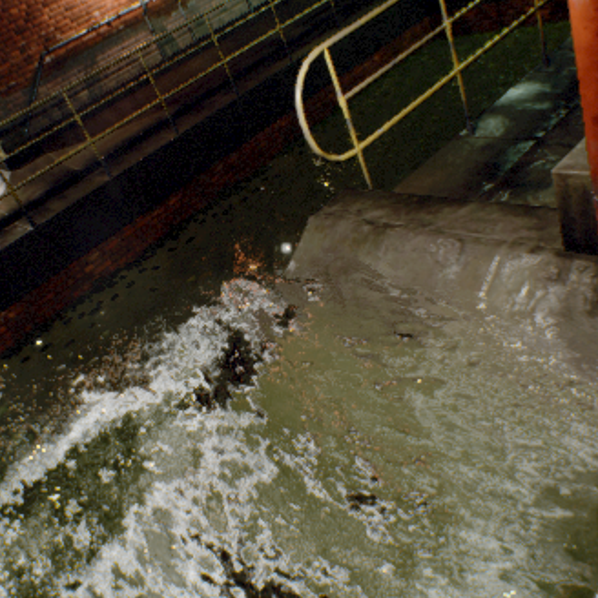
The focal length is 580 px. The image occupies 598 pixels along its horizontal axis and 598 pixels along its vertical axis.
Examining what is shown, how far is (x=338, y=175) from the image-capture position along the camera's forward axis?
425 inches

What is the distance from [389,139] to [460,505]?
990 cm

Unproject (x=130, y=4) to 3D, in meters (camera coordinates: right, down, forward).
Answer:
(-2.97, -5.17, 9.63)

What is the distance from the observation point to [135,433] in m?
9.09

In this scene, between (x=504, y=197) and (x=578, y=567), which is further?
(x=504, y=197)

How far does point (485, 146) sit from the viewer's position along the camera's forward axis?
4.70m

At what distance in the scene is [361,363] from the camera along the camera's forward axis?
10.8ft

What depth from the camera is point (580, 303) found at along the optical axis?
9.17 feet

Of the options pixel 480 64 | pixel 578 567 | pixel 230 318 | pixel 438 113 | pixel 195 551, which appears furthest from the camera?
pixel 438 113

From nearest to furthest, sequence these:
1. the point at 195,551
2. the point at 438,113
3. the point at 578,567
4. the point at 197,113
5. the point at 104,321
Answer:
1. the point at 578,567
2. the point at 195,551
3. the point at 104,321
4. the point at 197,113
5. the point at 438,113

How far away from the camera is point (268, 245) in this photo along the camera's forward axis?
1005 cm

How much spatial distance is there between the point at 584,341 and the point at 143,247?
6.81 metres

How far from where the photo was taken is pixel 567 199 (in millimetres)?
2757

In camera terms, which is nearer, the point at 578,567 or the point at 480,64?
the point at 578,567

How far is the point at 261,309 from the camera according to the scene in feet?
13.1

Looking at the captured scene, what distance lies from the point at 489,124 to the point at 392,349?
2.68 m

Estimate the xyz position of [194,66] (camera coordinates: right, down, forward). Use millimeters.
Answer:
(-1963, -4319, 10364)

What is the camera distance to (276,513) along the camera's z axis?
3.02m

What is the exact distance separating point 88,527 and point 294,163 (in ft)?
22.4

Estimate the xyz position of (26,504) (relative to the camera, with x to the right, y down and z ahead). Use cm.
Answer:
(-498, 370, 1041)

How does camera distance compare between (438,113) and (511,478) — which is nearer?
(511,478)

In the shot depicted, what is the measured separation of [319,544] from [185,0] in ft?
33.8

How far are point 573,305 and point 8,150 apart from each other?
28.3 feet
